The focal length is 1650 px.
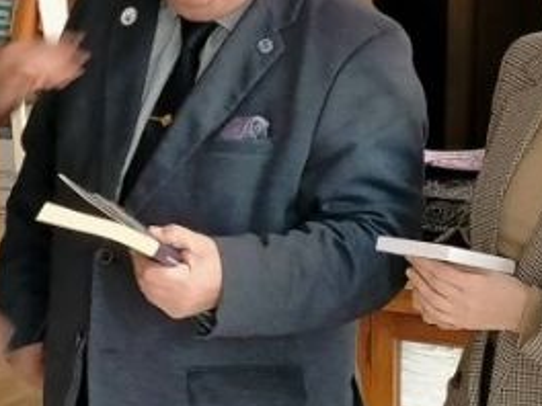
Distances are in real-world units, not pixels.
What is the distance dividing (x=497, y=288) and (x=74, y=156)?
63cm

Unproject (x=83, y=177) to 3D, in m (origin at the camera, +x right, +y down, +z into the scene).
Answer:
(-0.27, -0.04, 2.36)

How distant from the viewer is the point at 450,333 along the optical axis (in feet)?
11.7

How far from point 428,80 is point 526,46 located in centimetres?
651

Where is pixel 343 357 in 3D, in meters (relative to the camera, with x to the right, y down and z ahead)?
(0.10, 0.22, 2.35)

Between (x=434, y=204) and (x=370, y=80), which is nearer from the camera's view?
(x=370, y=80)

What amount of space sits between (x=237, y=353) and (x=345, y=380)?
0.60 ft

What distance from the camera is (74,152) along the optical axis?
2378mm

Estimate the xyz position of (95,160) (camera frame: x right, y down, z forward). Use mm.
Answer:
(-249, -60, 2340)

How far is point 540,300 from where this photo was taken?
218 centimetres

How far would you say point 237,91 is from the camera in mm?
2213

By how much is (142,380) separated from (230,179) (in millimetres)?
306

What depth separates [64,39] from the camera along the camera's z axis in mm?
2417

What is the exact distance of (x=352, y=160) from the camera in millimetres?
2209

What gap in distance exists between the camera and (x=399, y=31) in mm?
2303

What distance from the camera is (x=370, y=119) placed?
222 cm

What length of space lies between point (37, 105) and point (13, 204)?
0.52ft

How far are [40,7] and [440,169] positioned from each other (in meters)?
2.41

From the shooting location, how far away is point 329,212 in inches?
87.0

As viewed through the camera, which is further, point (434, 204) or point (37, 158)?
point (434, 204)

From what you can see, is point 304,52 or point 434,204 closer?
point 304,52
